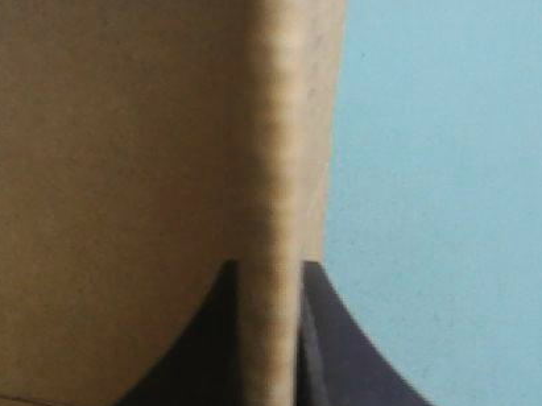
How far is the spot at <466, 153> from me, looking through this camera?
46.2 cm
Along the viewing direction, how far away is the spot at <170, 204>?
18.8 cm
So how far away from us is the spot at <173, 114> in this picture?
17.9 cm
